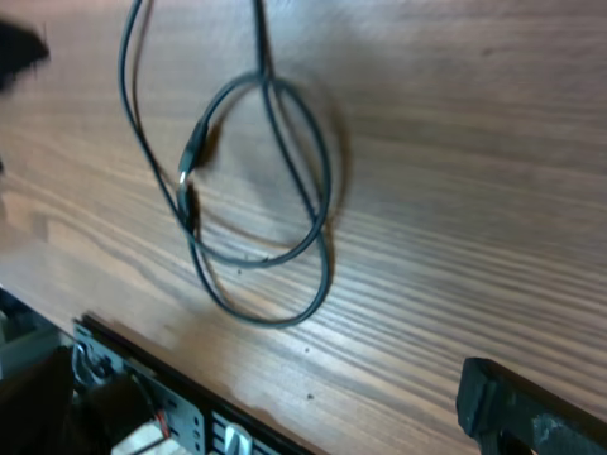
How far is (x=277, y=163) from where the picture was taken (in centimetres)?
29.0

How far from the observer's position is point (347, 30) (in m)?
0.238

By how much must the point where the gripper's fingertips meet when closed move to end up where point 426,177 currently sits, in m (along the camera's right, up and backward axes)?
(0.077, 0.063, -0.144)

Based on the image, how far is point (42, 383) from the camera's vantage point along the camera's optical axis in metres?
0.078

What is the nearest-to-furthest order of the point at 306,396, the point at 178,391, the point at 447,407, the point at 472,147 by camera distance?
the point at 472,147
the point at 447,407
the point at 306,396
the point at 178,391

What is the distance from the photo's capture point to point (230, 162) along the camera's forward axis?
31.2cm

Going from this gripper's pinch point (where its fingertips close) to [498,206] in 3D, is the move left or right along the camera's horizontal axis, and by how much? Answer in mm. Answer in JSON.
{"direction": "right", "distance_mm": 110}

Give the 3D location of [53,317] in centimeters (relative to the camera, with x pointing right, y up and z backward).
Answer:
(-37.1, -13.5, -58.0)

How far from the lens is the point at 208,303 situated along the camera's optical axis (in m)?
0.375

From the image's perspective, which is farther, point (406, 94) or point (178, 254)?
point (178, 254)

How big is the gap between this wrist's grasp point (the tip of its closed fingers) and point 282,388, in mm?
279

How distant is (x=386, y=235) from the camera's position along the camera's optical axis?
0.261m

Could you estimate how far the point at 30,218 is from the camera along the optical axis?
0.530 metres

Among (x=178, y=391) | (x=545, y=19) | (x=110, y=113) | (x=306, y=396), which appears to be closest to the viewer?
(x=545, y=19)

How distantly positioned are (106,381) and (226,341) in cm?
16.7

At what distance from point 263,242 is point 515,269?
17.0 centimetres

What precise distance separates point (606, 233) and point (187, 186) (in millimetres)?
282

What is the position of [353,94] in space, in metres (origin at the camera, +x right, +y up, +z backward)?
(0.029, 0.080, -0.247)

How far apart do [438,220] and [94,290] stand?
1.391 feet

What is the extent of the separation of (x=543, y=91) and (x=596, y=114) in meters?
0.024

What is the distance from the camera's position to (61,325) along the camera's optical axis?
0.572m

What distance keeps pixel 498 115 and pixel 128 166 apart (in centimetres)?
31.5

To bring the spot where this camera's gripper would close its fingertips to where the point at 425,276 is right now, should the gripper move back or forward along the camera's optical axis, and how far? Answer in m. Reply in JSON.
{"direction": "forward", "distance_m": 0.161}

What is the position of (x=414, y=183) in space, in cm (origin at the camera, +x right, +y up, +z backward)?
(6.3, 2.5, -24.3)

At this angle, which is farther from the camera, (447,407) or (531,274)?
(447,407)

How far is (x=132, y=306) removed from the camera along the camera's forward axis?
17.71 inches

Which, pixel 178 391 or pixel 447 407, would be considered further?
pixel 178 391
